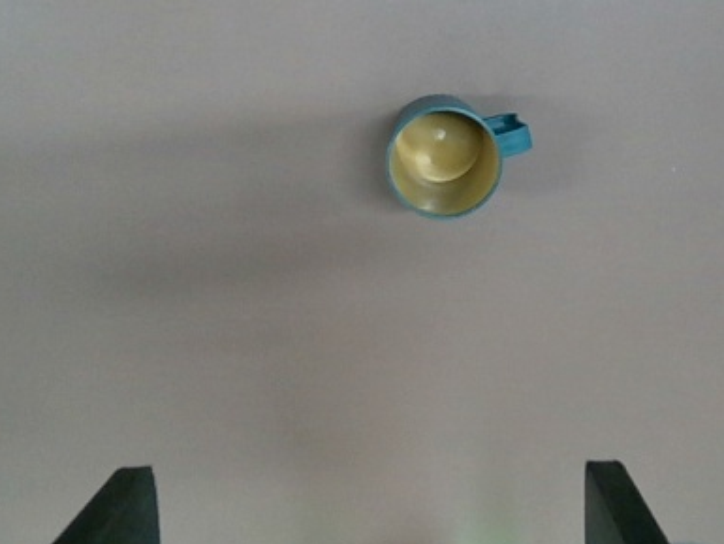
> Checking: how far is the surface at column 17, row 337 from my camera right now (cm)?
69.7cm
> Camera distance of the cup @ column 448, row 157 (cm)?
59.4cm
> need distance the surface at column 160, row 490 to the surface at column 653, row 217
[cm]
53.5cm
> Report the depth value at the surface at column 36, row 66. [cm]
60.3cm
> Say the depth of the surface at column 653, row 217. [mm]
607mm
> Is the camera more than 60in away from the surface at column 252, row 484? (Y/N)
N
